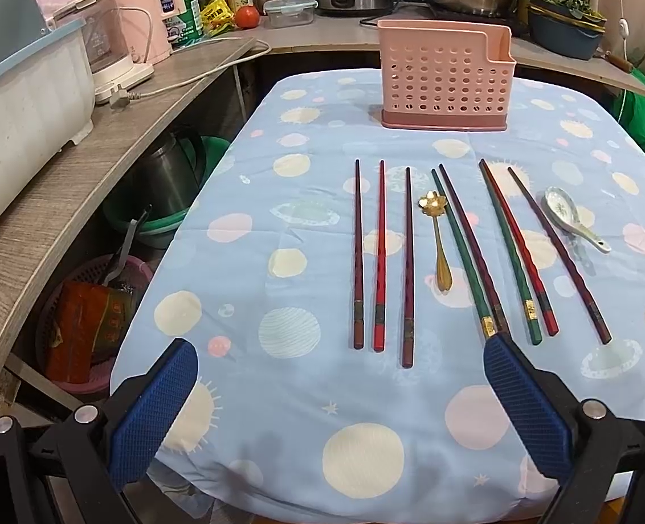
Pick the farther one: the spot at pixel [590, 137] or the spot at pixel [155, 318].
The spot at pixel [590, 137]
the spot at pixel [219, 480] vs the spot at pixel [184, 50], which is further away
The spot at pixel [184, 50]
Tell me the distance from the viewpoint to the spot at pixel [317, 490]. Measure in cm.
Roughly 19 cm
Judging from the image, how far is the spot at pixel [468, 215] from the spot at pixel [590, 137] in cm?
Roughly 32 cm
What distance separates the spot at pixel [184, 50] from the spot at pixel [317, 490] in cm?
Roughly 87 cm
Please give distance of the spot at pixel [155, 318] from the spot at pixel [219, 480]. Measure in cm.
Roughly 15 cm
